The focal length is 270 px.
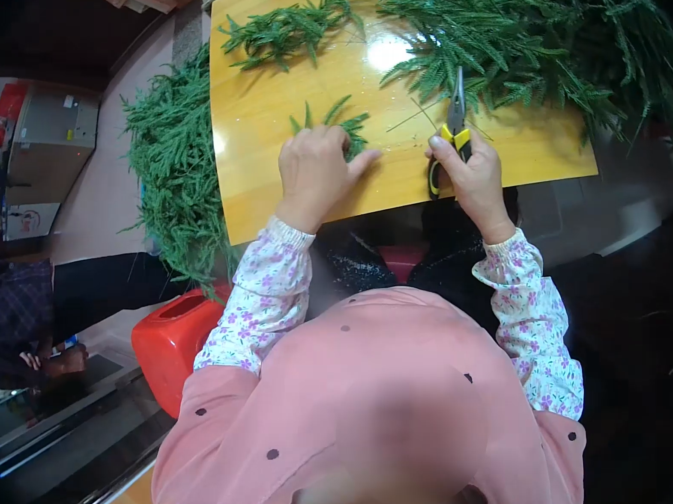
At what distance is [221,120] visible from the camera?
369mm

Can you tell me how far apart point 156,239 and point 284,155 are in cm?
53.9

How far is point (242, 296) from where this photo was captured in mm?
291

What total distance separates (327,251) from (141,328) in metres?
0.59

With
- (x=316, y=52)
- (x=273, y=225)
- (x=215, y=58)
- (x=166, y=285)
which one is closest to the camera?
(x=273, y=225)

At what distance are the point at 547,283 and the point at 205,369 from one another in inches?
15.64

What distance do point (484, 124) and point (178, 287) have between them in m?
0.86

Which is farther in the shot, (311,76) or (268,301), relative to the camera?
(311,76)

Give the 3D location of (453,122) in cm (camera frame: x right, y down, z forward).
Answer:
(11.9, -13.4, 23.0)

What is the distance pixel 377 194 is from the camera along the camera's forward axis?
32.8 centimetres

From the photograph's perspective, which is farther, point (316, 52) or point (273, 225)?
point (316, 52)

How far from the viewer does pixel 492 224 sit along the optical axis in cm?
23.9

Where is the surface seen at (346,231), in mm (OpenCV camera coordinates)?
(17, -34, 436)

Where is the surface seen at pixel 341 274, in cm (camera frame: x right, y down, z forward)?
(0.8, 3.6, 42.6)

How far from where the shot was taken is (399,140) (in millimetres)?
313

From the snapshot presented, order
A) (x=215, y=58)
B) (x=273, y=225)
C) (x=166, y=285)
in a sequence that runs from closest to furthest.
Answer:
(x=273, y=225)
(x=215, y=58)
(x=166, y=285)

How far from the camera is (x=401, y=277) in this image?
0.50 m

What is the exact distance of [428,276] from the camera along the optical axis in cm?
42.4

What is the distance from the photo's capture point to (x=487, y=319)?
0.32 meters

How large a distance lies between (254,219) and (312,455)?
0.32m

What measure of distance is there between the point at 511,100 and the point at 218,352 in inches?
18.18

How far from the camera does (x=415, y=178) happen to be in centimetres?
31.4

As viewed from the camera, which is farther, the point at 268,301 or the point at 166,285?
the point at 166,285
